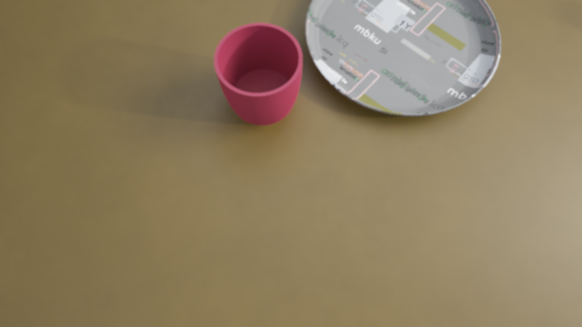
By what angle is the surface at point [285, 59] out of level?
85°

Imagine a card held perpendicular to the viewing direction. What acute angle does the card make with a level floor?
22°

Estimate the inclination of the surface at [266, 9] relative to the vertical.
90°

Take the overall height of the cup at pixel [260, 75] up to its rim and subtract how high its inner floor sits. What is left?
5 centimetres

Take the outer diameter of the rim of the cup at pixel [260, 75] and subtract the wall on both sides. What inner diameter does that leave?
6 centimetres

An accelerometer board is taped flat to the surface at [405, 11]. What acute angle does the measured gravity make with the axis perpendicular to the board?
0°

